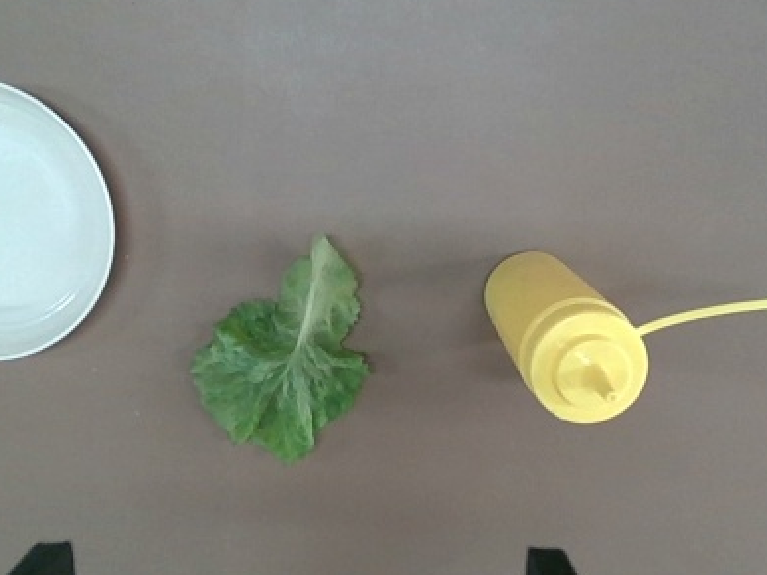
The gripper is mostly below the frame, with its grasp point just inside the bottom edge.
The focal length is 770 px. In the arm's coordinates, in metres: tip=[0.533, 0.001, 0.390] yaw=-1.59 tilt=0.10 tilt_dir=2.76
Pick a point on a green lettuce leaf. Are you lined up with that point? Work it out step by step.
Green lettuce leaf: pixel (285, 356)
Spot straight below the gripper: (357, 259)
Offset right in the image ≈ -0.051 m
Offset up in the image ≈ -0.067 m
Image right, in the arm's axes = (cos(yaw), sin(yaw)) = (cos(-1.59), sin(-1.59)) = (-0.019, -1.000)
Image up, in the arm's axes = (-sin(yaw), cos(yaw)) = (1.000, -0.019)
Move = offset right × image right + offset up × image up = -0.051 × (-0.019, -1.000) + (-0.067) × (1.000, -0.019) = (-0.066, 0.052) m
Goal = tip + move = (0.533, 0.001) + (-0.066, 0.052) = (0.467, 0.053) m
Distance to move = √((-0.066)² + 0.052²) = 0.084 m
Lined up (within 0.02 m)? 0.084 ≥ 0.02, so no
